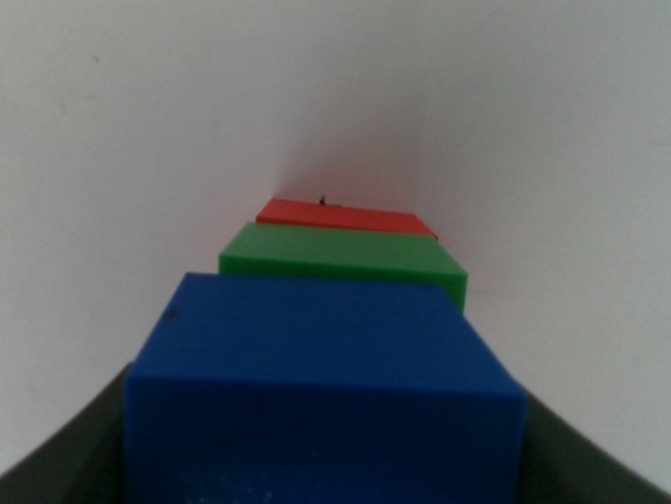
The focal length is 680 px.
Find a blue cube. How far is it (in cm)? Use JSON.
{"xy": [321, 390], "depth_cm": 9.6}
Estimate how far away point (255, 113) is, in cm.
23.1
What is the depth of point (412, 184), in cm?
23.0
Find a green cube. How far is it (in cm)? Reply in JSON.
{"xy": [275, 249], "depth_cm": 16.1}
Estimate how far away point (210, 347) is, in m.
0.11
